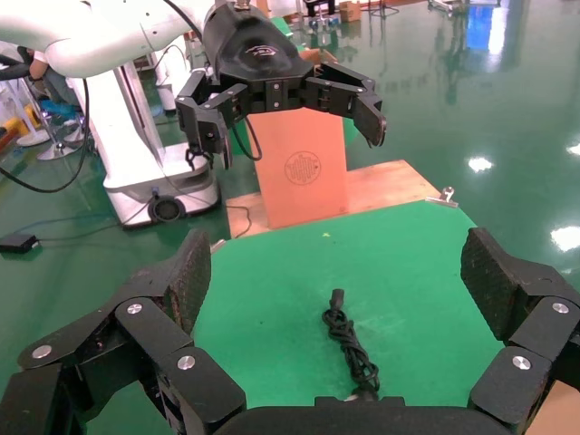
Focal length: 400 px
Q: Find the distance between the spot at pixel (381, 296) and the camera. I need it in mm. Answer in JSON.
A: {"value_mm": 672}
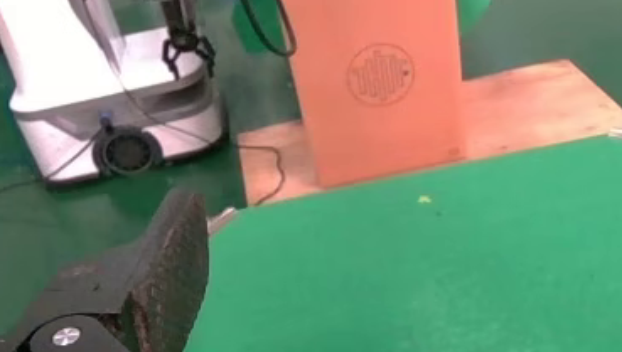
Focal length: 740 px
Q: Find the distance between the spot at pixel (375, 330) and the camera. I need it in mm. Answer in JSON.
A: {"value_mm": 663}
